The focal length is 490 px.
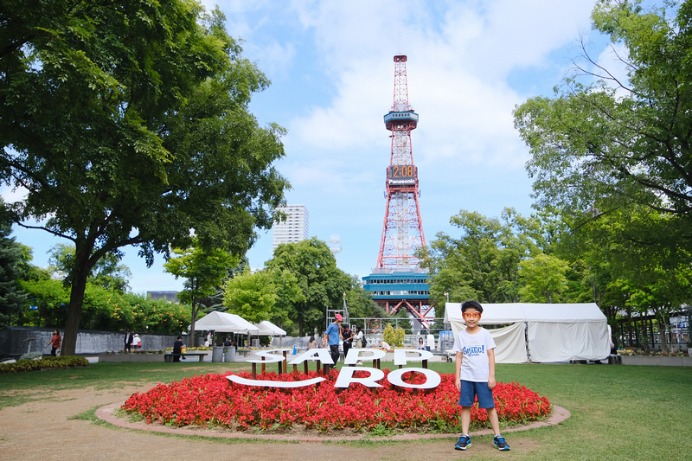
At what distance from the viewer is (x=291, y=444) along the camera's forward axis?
19.1 feet

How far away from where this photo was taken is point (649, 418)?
7367mm

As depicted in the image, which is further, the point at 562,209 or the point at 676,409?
the point at 562,209

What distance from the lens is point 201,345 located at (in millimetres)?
44906

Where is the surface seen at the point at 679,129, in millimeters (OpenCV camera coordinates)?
(8943, -2714, 13250)

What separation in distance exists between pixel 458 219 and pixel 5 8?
30962 mm

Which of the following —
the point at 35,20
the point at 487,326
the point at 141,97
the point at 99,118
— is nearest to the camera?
the point at 35,20

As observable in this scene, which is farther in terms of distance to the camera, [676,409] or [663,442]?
[676,409]

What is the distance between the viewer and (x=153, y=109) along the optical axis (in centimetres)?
1677

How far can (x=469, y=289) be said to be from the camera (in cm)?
3256

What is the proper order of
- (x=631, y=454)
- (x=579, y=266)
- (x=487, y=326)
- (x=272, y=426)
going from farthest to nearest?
(x=579, y=266), (x=487, y=326), (x=272, y=426), (x=631, y=454)

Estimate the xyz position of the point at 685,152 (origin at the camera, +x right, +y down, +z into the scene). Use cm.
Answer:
(947, -217, 1377)

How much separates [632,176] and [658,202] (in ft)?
6.49

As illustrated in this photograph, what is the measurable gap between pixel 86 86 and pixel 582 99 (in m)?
13.9

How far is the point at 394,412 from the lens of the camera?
6645 mm

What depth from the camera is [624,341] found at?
1610 inches

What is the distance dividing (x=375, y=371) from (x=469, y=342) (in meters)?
2.86

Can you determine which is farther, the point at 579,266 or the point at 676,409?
the point at 579,266

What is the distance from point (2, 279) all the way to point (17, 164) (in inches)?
526

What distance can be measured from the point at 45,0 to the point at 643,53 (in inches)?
543

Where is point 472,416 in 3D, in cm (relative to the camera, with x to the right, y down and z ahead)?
(169, 248, 660)

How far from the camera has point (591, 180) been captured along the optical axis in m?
15.3

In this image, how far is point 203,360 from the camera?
76.2 feet
